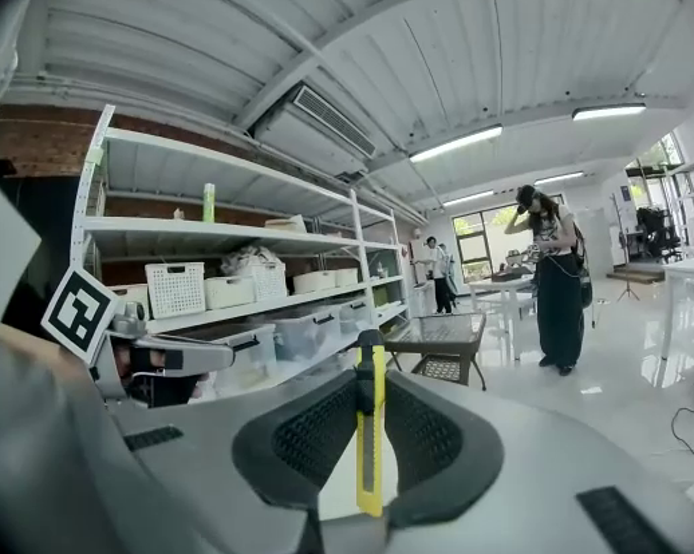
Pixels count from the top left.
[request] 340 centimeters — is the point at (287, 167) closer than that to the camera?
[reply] yes
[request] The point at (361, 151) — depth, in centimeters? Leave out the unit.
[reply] 229.7
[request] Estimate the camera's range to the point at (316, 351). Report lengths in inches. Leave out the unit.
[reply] 49.9
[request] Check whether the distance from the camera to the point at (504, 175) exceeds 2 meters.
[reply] yes
